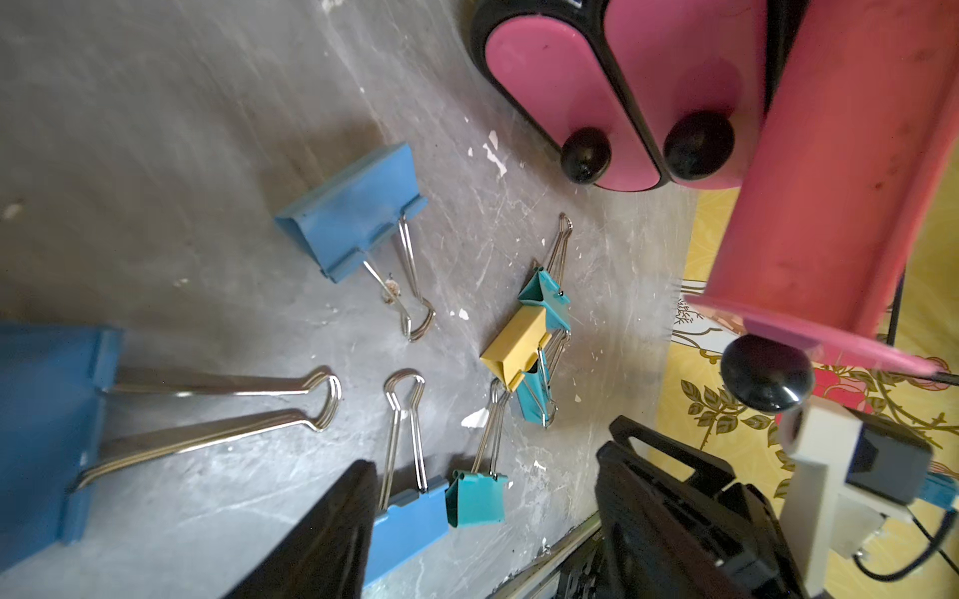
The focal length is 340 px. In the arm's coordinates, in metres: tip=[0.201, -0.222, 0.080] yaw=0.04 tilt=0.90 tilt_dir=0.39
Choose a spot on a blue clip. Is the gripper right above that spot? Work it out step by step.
Blue clip: pixel (411, 525)
Going straight down, the gripper lands at: (349, 394)
Offset right in the image ≈ 0.017 m
Offset up in the image ≈ -0.063 m
Image right, in the arm's axes = (cos(yaw), sin(yaw)) = (cos(0.04), sin(0.04)) = (0.999, 0.040)
Image up, in the arm's axes = (-sin(yaw), cos(yaw)) = (-0.040, 0.999)
Move = offset right · image right + offset up · image up = 0.017 · (0.999, 0.040) + (-0.063) · (-0.040, 0.999) = (0.020, -0.062) m
Goal = tip + move = (0.201, -0.222) + (0.020, -0.062) = (0.221, -0.284) m
Length of the move = √(0.020² + (-0.062)²) = 0.065 m
Lined up (within 0.02 m)? 0.065 ≥ 0.02, so no
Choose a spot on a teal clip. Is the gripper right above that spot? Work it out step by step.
Teal clip: pixel (474, 495)
Going straight down, the gripper lands at: (349, 394)
Offset right in the image ≈ 0.064 m
Offset up in the image ≈ -0.082 m
Image right, in the arm's axes = (cos(yaw), sin(yaw)) = (cos(0.04), sin(0.04)) = (0.999, 0.040)
Image up, in the arm's axes = (-sin(yaw), cos(yaw)) = (-0.040, 0.999)
Move = offset right · image right + offset up · image up = 0.064 · (0.999, 0.040) + (-0.082) · (-0.040, 0.999) = (0.067, -0.079) m
Goal = tip + move = (0.201, -0.222) + (0.067, -0.079) = (0.268, -0.301) m
Length of the move = √(0.067² + (-0.079)²) = 0.104 m
Lined up (within 0.02 m)? 0.104 ≥ 0.02, so no
